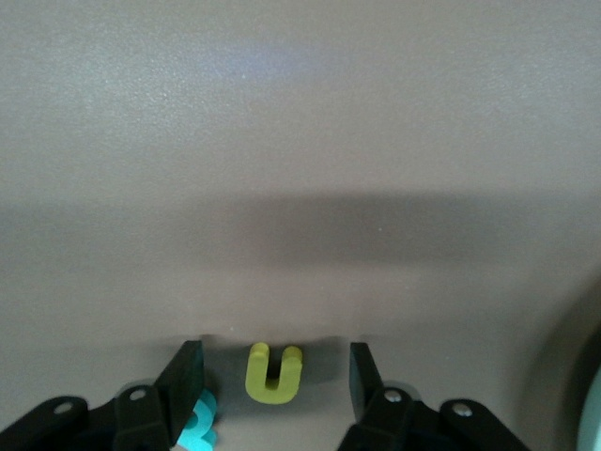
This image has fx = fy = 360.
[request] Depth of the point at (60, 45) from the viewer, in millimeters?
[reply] 135 millimeters.
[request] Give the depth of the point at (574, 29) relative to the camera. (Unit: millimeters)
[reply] 139 millimeters.
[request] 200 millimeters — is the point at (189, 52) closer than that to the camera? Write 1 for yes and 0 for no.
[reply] 1
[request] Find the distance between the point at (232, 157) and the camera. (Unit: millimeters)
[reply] 144 millimeters.
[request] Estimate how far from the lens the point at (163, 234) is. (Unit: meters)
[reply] 0.149 meters.
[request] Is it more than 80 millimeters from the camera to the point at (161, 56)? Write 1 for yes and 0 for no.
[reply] 1
